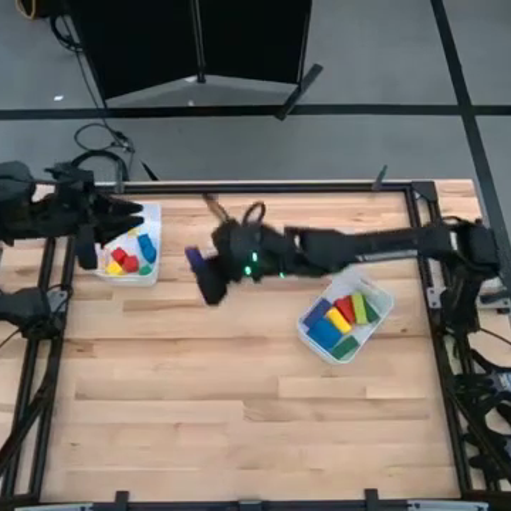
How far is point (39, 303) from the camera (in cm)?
91.6
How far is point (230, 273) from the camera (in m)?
0.800
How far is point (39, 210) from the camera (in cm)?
66.0
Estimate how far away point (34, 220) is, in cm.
65.7
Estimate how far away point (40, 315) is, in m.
0.905
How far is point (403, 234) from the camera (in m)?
0.686
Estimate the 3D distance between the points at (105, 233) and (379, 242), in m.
0.420
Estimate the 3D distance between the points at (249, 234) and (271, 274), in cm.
10.1
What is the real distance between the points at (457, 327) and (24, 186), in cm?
83.2
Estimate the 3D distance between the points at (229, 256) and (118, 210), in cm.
19.8
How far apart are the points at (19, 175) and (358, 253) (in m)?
0.497
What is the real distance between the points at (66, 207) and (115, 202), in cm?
8.7
